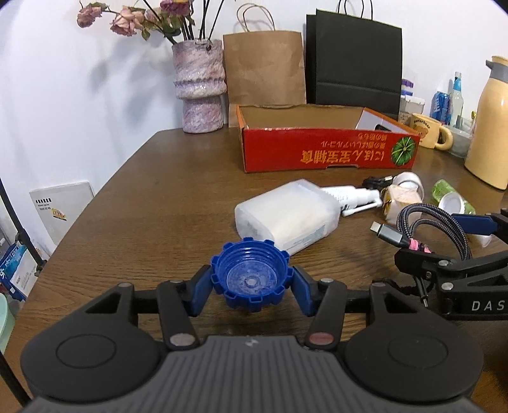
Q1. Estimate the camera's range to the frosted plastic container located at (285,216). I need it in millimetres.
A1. 205 millimetres

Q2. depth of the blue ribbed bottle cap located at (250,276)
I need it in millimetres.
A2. 150 millimetres

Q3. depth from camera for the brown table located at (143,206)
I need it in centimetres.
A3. 29.5 centimetres

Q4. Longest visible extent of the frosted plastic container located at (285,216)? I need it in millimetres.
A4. 93 millimetres

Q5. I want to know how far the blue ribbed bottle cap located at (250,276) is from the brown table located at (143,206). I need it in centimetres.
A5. 21.2 centimetres

